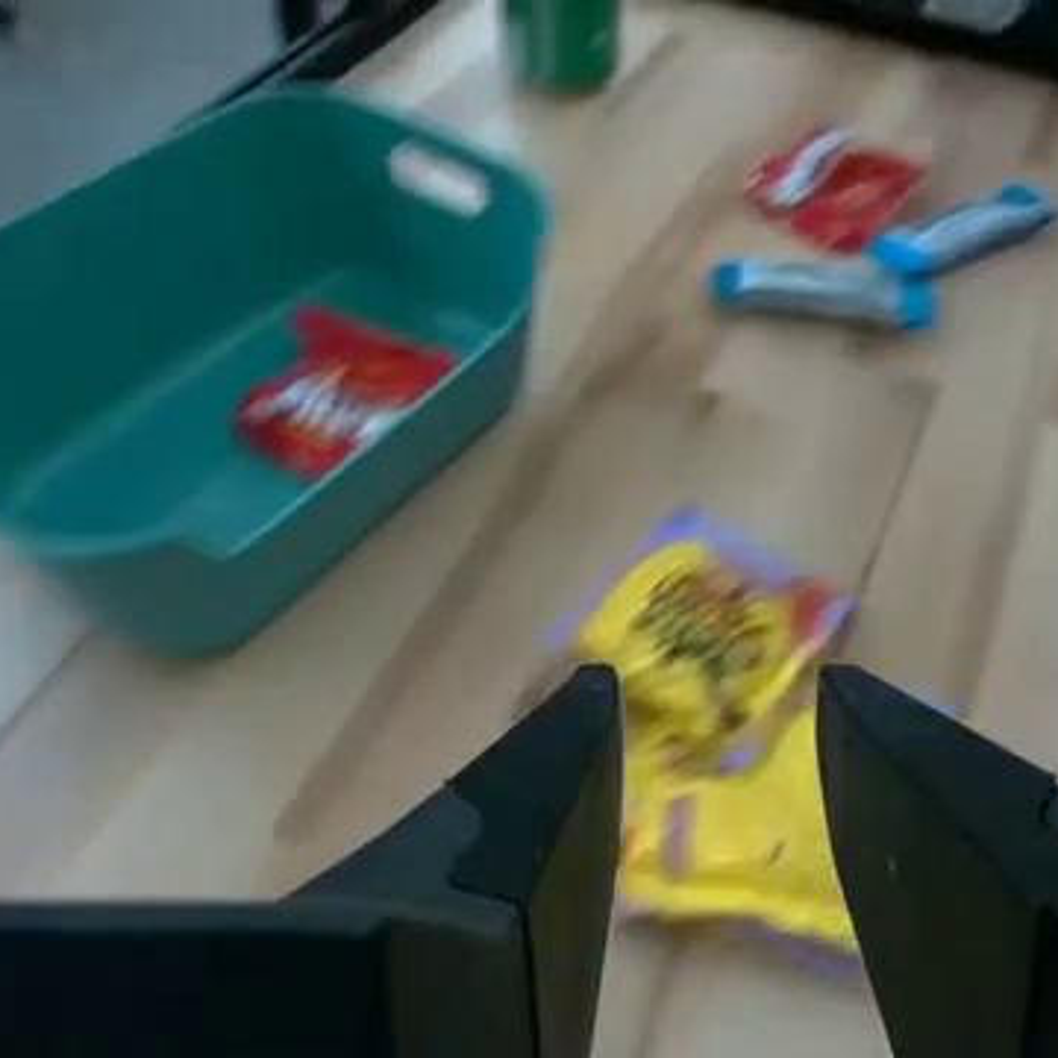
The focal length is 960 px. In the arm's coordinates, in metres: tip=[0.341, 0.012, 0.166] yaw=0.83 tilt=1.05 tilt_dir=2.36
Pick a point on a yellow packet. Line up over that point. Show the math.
Yellow packet: at (709, 636)
Spot straight below the gripper: (636, 1049)
Offset right in the image ≈ 0.021 m
Offset up in the image ≈ 0.109 m
Image right, in the arm's axes = (cos(yaw), sin(yaw)) = (cos(0.83), sin(0.83)) = (0.675, 0.738)
Image up, in the arm's axes = (-sin(yaw), cos(yaw)) = (-0.738, 0.675)
Move = offset right · image right + offset up · image up = 0.021 · (0.675, 0.738) + 0.109 · (-0.738, 0.675) = (-0.066, 0.089) m
New position = tip + move = (0.341, 0.012) + (-0.066, 0.089) = (0.275, 0.101) m
Length of the move = √((-0.066)² + 0.089²) = 0.111 m
Lined up before the move (within 0.02 m)? 0.111 ≥ 0.02, so no
